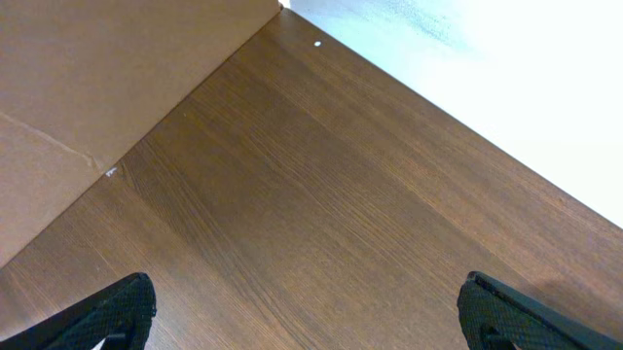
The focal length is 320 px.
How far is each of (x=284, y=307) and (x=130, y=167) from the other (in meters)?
0.329

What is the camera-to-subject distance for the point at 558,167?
0.447 meters

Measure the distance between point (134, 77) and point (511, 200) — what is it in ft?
1.889

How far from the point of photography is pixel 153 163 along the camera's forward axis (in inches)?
19.95

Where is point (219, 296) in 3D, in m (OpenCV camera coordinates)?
(-0.131, 0.168, 0.441)

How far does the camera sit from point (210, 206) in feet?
1.579

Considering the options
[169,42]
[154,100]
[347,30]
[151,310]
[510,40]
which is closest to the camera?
[151,310]

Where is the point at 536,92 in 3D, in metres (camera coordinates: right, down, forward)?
(0.272, -0.101, 0.380)

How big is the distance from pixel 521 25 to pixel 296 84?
32.7cm

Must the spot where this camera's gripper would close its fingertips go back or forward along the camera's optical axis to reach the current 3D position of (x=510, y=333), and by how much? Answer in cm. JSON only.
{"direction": "back", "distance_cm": 2.3}

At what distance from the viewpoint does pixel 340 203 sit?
1.562 ft

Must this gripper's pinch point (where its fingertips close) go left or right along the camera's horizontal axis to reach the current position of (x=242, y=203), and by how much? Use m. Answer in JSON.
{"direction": "left", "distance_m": 0.105}

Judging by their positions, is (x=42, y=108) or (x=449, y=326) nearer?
(x=42, y=108)

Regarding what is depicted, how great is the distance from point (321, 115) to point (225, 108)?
0.536ft

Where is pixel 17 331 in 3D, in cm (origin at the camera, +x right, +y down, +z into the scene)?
(-41.1, 21.6, 43.6)

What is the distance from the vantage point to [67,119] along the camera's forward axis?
40.3cm

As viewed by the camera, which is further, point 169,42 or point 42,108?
point 169,42

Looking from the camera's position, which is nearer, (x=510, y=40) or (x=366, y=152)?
(x=510, y=40)

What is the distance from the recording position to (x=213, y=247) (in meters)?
0.462

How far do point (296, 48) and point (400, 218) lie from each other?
34.8cm

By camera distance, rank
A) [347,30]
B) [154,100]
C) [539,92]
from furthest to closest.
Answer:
[347,30], [154,100], [539,92]

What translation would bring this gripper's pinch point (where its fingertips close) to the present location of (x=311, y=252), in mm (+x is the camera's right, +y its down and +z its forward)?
(-2, 76, 360)

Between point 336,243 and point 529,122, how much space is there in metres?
0.310

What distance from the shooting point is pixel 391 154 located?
0.498 metres

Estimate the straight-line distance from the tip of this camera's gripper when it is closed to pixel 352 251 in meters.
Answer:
0.371

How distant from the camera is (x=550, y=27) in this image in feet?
1.031

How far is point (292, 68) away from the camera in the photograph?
0.554 meters
